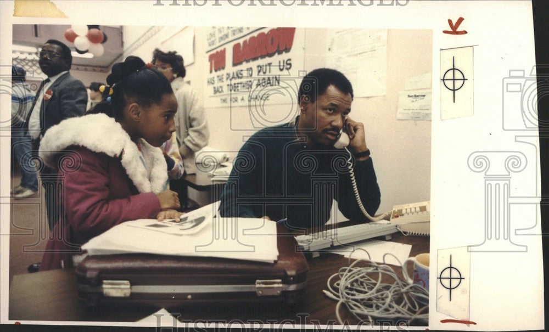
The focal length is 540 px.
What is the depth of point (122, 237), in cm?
119.5
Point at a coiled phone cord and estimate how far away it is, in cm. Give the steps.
Position in the image: (375, 292)
Edges: (328, 280), (427, 305)
Size in pixels = √((427 − 328)² + (305 − 280)²) = 102 px
Actual size ≈ 23.1 cm
Distance = focal length × actual size / size in pixels = 540 × 23.1 / 102 = 122.3 cm
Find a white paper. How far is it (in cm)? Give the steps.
Position in the image: (197, 242)
Edges: (83, 246), (276, 239)
Size in pixels = √((276 − 83)² + (246 − 239)²) = 193 px
Actual size ≈ 43.3 cm
Distance = focal length × actual size / size in pixels = 540 × 43.3 / 193 = 121.2 cm
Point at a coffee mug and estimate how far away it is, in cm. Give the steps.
Position in the image: (418, 270)
Edges: (417, 255), (419, 285)
Size in pixels = √((419 − 417)² + (285 − 255)²) = 30 px
Actual size ≈ 7.0 cm
Distance = focal length × actual size / size in pixels = 540 × 7.0 / 30 = 126.0 cm
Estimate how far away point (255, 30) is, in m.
1.26
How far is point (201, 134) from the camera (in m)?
1.24
